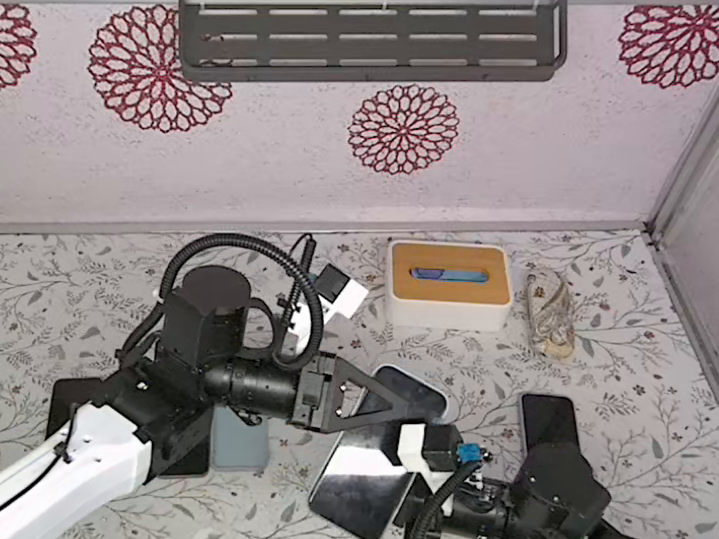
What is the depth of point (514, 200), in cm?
126.1
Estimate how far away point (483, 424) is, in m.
1.008
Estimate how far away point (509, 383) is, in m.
1.050
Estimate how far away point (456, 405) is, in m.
1.028
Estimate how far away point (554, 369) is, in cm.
106.4
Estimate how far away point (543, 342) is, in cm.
106.3
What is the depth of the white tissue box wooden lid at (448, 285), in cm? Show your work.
Opposite edges: (448, 240), (448, 330)
Actual size ≈ 13.7 cm
Size in the image = 330 − 240 = 90 px
Focal length ≈ 740 px
Distance from the camera = focal length × actual size / size in the image = 740 × 13.7 / 90 = 112.6 cm
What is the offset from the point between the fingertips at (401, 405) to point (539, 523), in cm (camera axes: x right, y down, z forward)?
10.6, 9.1, -4.8
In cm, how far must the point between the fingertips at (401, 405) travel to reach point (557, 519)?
15.6
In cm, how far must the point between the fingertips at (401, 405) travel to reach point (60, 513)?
30.6
